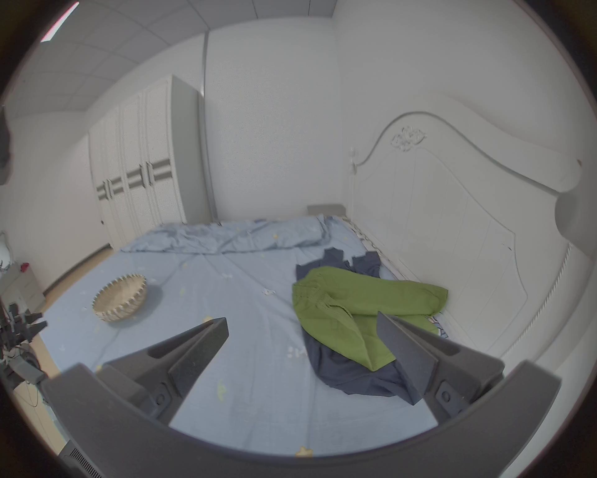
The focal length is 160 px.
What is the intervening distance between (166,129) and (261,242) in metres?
1.417

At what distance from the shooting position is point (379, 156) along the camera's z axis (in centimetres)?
73.3

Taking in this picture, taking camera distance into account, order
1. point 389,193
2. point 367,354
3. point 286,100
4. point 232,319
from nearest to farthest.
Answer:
point 367,354 < point 232,319 < point 389,193 < point 286,100

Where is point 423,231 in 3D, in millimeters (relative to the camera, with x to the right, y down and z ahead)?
(443, -29, 477)

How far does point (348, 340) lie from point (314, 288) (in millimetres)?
207

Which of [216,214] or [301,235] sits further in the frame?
[216,214]

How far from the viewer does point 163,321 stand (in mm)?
412

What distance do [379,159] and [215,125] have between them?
1.773 metres

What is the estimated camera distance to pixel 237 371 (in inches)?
11.87

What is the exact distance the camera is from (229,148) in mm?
1591

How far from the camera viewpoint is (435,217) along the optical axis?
0.418m

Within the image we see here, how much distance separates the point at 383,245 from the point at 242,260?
0.730 meters

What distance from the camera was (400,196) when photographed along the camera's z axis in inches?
23.67

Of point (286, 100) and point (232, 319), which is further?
point (286, 100)

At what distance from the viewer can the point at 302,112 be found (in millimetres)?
1455

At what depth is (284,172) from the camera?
67.43 inches

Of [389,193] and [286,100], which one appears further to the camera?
[286,100]

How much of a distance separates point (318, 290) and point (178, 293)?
55.9 cm

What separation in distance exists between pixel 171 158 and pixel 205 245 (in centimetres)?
100.1

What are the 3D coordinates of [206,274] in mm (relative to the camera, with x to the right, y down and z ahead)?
(-417, 161, 670)

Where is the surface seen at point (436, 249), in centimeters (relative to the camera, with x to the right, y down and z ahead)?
(44.6, 3.2, 41.9)

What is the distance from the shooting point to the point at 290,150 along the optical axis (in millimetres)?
1620

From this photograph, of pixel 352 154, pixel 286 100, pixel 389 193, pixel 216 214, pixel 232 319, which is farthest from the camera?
pixel 216 214
